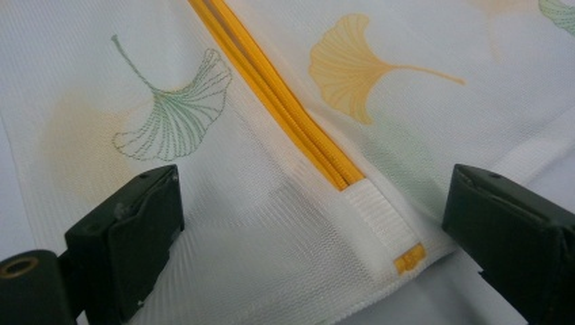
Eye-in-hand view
For pixel (126, 159) versus pixel (463, 229), the deeper object is pixel (126, 159).
The distance from the camera to pixel (441, 20) exceeds that to pixel (194, 174) by 3.4 centimeters.
From where the picture was taken, pixel (205, 38) is about 12.9 centimeters away.
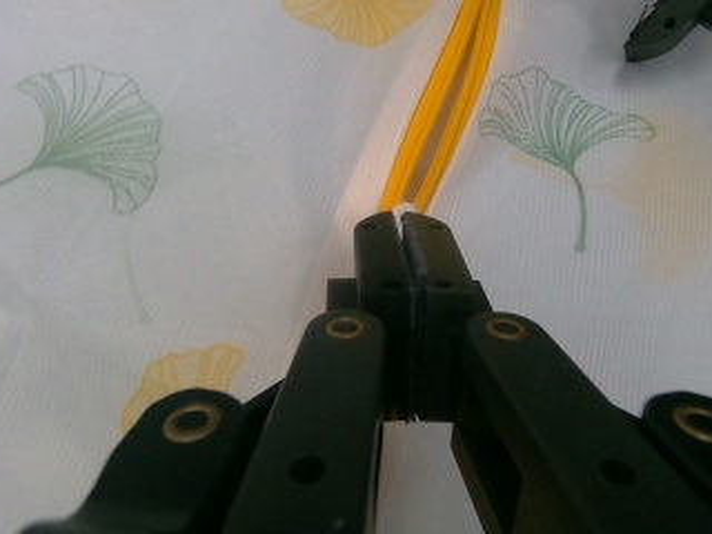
For pixel (410, 223) versus pixel (185, 130), the deeper object is pixel (185, 130).
From where the picture was taken, pixel (523, 170) is about 13.8 centimeters away.
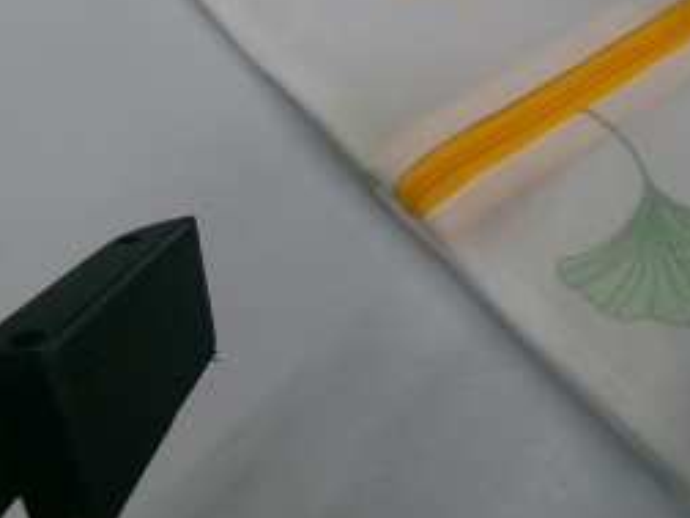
For pixel (496, 434) versus pixel (527, 135), the deeper object is pixel (527, 135).
From where the picture was taken, pixel (628, 217) is about 13.8 centimeters away.
